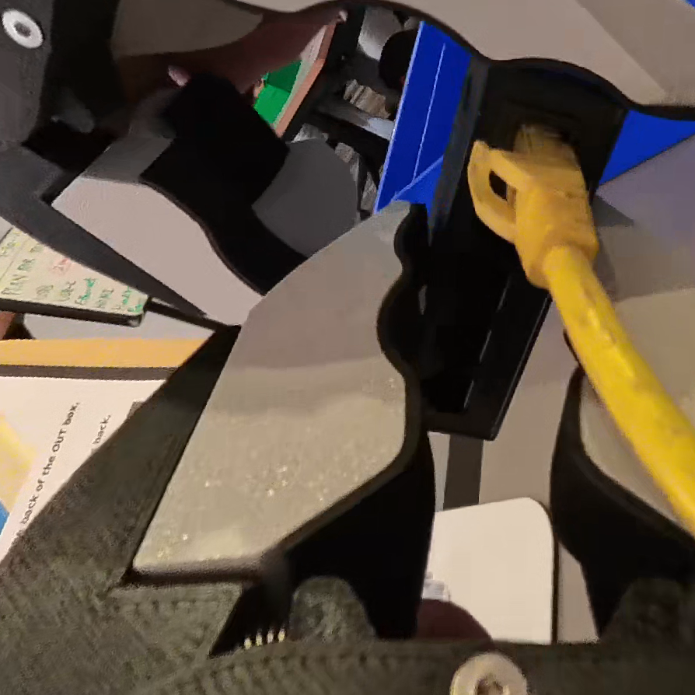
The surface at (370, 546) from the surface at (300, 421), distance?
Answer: 0.7 inches
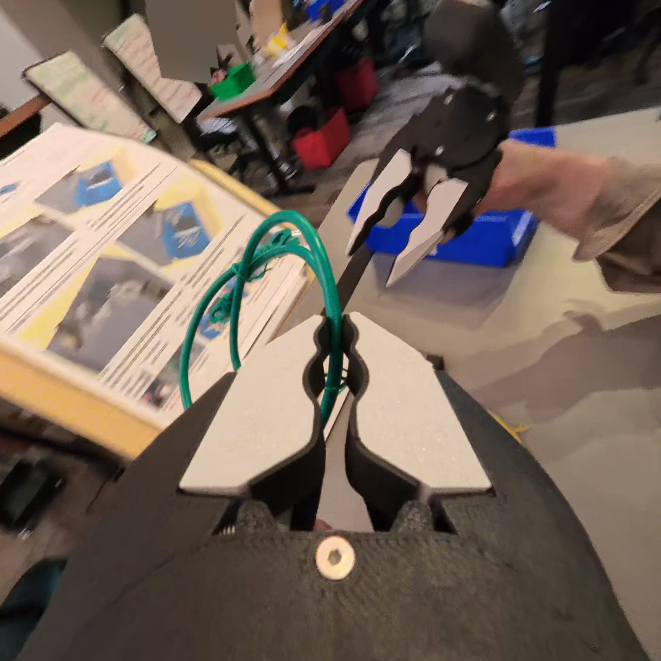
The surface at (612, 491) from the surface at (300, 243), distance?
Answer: 17.4 inches
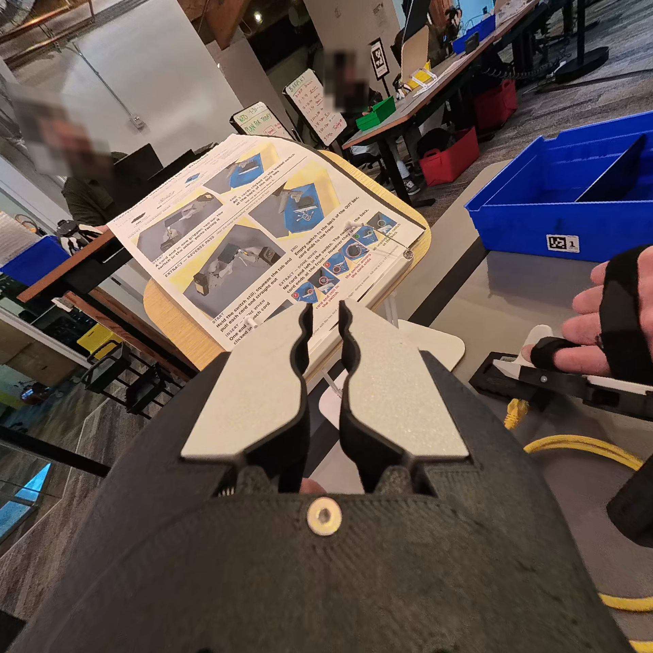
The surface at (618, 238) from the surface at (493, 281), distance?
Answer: 6.0 inches
